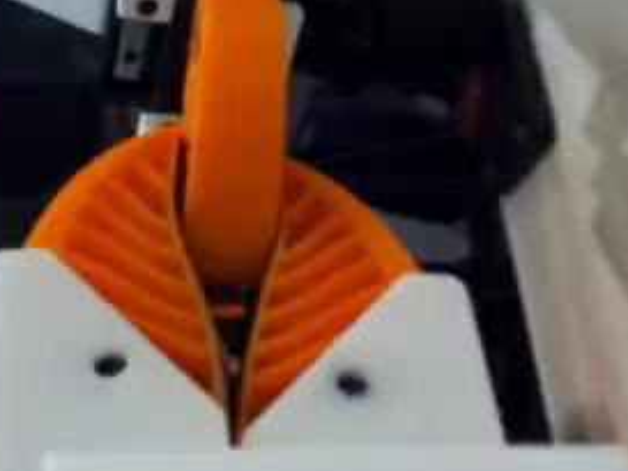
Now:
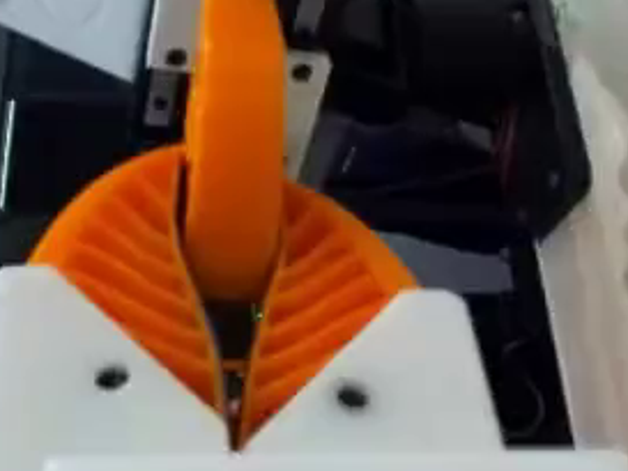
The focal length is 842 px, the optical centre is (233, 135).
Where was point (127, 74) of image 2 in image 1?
[96, 28]
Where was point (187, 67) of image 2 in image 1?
[159, 18]
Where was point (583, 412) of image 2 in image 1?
[551, 361]
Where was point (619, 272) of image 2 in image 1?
[585, 222]
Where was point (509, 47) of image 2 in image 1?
[473, 3]
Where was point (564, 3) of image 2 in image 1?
out of view
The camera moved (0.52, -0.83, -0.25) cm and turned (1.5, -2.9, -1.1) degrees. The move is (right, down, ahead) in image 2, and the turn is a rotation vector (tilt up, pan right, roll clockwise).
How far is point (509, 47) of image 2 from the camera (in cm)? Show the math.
Same point in image 1: (473, 3)
Lens distortion: small
Corrected for the turn = (473, 3) rotated by (-1.5, 2.9, 1.1) degrees = (521, 29)
Disparity in y = 29 - 47 = -18 px
Pixels from centre = 29 - 135 = -106 px
Depth = (focal length * move down - pixels from centre * move ahead) / disparity = (842 * (-0.83) - (-106) * (-0.25)) / (-18) = (-698.86 - 26.5) / (-18) = -725.36 / (-18) = 40.3 cm
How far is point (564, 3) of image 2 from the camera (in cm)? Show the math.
Same point in image 1: out of view, so can't triangulate
Depth ≈ 41.3 cm
